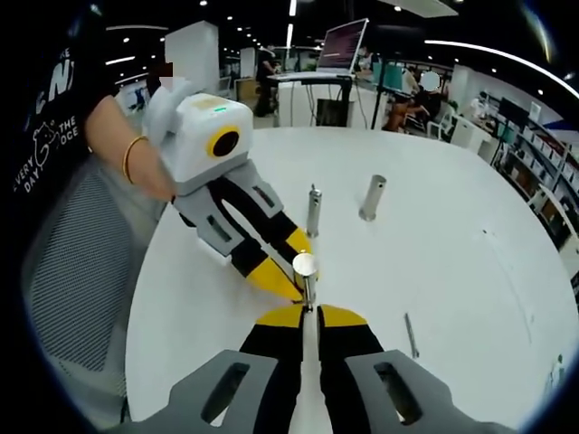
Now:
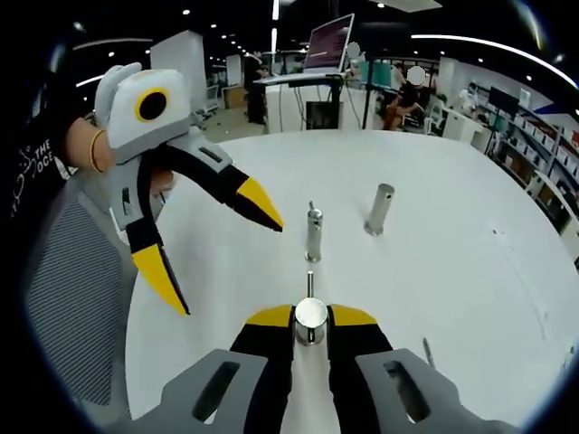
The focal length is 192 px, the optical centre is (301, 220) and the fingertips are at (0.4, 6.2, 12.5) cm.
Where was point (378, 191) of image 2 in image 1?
[372, 181]
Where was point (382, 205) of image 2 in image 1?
[374, 194]
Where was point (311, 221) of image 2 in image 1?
[312, 199]
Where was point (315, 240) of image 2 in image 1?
[314, 216]
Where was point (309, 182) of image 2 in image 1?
[314, 171]
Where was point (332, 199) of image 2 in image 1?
[333, 186]
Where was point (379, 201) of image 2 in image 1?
[372, 189]
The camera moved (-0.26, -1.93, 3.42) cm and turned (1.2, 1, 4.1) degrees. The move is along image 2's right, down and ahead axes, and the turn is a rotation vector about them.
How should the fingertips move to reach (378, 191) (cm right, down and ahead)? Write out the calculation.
Match in image 1: (372, 181)
Lens distortion: small
Corrected for the turn = (372, 181) rotated by (-1.2, -1, -4.1) degrees = (365, 181)
Parallax in x = 365 - 378 = -13 px
Pixels from centre = 365 - 301 = 64 px
Depth = (focal length · move right - pixels from centre · move ahead) / parallax = (192 · (-0.26) - 64 · 3.42) / (-13) = (-49.92 - 218.88) / (-13) = -268.8 / (-13) = 20.7 cm
Right of the camera ≈ 8.8 cm
Down from the camera ≈ -3.4 cm
From the fingertips = (right, down, depth) - fingertips = (8.8, -3.4, 20.7) - (0.4, 6.2, 12.5) = (8.4, -9.6, 8.2) cm
If I closed now, would that point be between the fingertips? no
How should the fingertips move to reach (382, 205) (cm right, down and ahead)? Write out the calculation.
Match in image 1: (374, 194)
Lens distortion: small
Corrected for the turn = (374, 194) rotated by (-1.2, -1, -4.1) degrees = (368, 193)
Parallax in x = 368 - 382 = -14 px
Pixels from centre = 368 - 301 = 67 px
Depth = (focal length · move right - pixels from centre · move ahead) / parallax = (192 · (-0.26) - 67 · 3.42) / (-14) = (-49.92 - 229.14) / (-14) = -279.06 / (-14) = 19.9 cm
Right of the camera ≈ 8.9 cm
Down from the camera ≈ -1.7 cm
From the fingertips = (right, down, depth) - fingertips = (8.9, -1.7, 19.9) - (0.4, 6.2, 12.5) = (8.5, -7.9, 7.4) cm
If I closed now, would that point be between the fingertips? no
